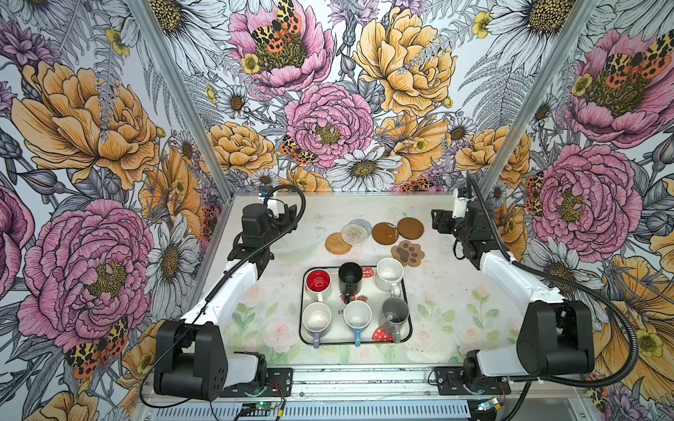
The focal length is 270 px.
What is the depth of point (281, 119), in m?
1.01
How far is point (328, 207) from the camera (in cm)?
124.7
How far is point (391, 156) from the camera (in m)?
1.14
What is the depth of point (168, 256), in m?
0.86
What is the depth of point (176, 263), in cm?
89.4
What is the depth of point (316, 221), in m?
1.16
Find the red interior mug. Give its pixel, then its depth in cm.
(318, 280), 93.2 cm
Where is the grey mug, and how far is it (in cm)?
(395, 311), 84.9 cm
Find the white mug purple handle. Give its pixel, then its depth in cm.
(317, 316), 86.0 cm
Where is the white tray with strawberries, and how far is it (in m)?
(325, 316), 0.854 m
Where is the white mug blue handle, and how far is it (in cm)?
(357, 315), 85.7 cm
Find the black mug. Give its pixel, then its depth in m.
(350, 274), 0.921 m
